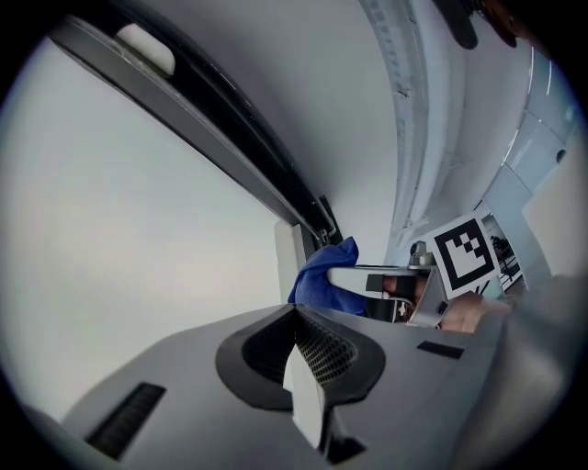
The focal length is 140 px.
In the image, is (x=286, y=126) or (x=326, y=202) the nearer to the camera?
(x=286, y=126)

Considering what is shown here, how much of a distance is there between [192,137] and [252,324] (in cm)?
24.6

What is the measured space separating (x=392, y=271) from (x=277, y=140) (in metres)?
0.21

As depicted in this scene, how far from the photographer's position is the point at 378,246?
2.907 ft

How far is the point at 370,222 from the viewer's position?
606 mm

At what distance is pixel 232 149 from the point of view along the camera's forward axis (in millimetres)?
123

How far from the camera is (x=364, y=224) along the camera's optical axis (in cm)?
61.5

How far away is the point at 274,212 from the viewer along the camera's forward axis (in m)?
0.32

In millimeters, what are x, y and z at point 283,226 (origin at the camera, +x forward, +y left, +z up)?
(344, 28, 22)

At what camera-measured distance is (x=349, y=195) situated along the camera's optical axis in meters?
0.44

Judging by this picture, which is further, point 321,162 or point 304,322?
point 321,162

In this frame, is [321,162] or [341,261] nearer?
[341,261]

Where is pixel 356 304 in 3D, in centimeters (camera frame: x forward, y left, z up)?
(15.8, -7.8, -8.9)

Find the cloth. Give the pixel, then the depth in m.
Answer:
(322, 273), 0.177 m

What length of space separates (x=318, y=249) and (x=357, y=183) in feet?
0.85

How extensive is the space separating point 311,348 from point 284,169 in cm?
20.3

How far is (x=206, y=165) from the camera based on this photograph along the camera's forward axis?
195 mm

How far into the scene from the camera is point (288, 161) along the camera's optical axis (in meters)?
0.18
